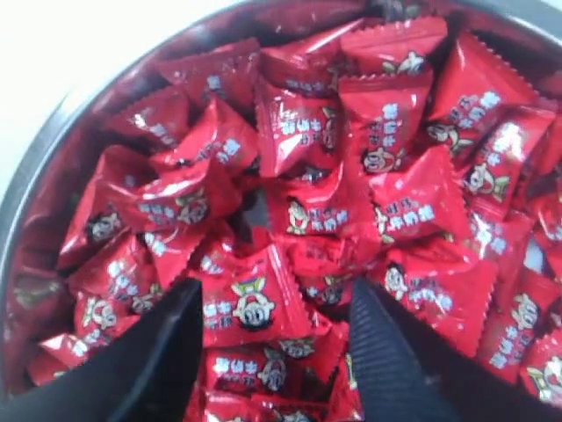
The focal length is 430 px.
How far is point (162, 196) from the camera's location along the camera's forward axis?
131 millimetres

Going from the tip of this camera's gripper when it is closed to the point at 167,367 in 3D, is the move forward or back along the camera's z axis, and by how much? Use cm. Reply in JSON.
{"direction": "back", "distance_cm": 3.6}

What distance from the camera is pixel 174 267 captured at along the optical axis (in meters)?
0.150

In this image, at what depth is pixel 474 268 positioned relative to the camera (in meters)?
0.134

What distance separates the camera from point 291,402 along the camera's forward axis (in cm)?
14.5

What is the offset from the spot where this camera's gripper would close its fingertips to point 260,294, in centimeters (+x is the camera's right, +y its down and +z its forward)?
(-0.6, 0.0, 1.6)

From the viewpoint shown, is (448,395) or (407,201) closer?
(448,395)

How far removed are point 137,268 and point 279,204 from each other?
5.5 cm

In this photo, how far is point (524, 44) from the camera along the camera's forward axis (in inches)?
4.97

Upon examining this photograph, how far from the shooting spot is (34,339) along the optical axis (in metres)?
0.154

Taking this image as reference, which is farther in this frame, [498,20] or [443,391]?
[498,20]

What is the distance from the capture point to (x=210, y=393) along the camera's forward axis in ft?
0.482

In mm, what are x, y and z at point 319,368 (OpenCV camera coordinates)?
(13, 60, 147)

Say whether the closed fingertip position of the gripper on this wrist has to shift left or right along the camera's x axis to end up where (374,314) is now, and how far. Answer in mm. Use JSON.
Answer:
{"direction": "right", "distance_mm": 21}

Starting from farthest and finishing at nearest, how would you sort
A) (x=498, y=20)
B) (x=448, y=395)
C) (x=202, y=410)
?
(x=202, y=410), (x=498, y=20), (x=448, y=395)

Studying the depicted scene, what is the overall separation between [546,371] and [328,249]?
7.6 centimetres

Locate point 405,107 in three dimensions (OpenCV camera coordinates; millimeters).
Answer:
(40, -27, 138)

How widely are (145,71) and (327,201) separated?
7.3 centimetres

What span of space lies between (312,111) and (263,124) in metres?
0.017

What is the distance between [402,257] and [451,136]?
4.4 centimetres

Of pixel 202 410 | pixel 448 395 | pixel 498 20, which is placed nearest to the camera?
pixel 448 395

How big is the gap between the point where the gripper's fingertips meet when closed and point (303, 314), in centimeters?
2.1

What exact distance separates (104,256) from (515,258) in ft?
0.452

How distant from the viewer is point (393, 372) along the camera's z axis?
0.273 ft

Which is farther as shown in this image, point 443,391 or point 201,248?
point 201,248

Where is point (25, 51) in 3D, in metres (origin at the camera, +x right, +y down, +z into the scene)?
(-0.108, -0.060, 0.186)

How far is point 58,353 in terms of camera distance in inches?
5.96
